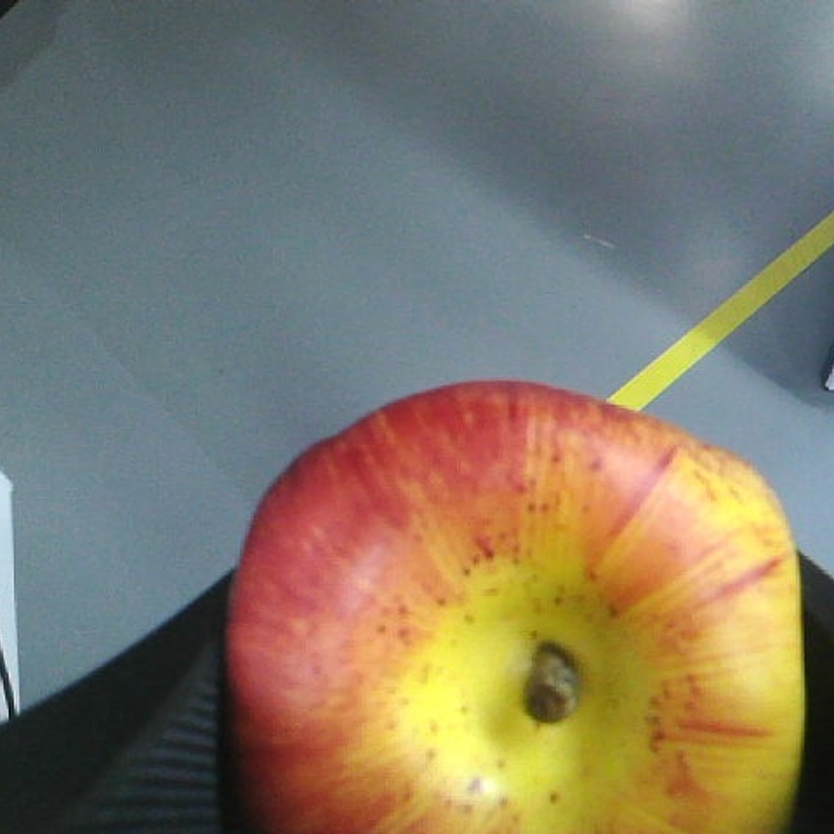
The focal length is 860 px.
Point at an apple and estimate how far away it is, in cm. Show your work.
Position in the image: (515, 607)
Edges: (230, 607), (800, 607)
Apparent size = 800 − 230 = 570 px
True size ≈ 6.2 cm
Depth = focal length × true size / apparent size = 860 × 6.2 / 570 = 9.4 cm
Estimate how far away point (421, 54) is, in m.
2.16
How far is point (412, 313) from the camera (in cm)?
161.3
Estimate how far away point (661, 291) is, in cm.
163.7
